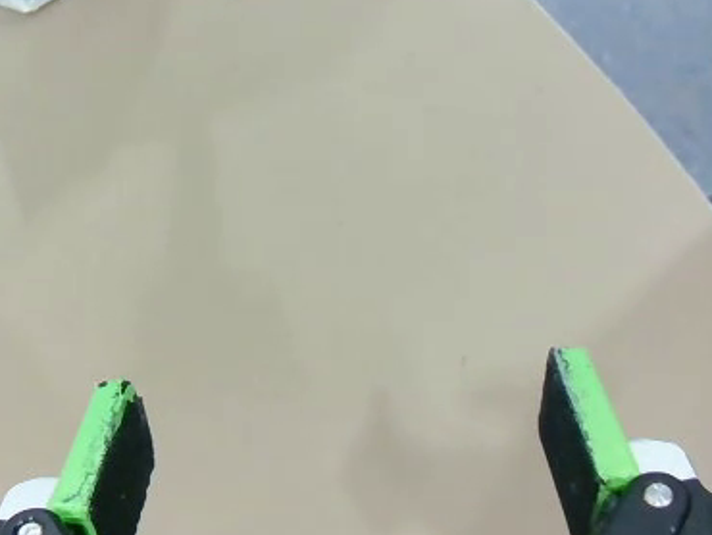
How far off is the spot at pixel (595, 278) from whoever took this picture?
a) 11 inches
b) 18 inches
b
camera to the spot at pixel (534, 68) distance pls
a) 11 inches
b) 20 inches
b
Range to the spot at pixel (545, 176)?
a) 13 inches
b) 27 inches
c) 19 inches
c
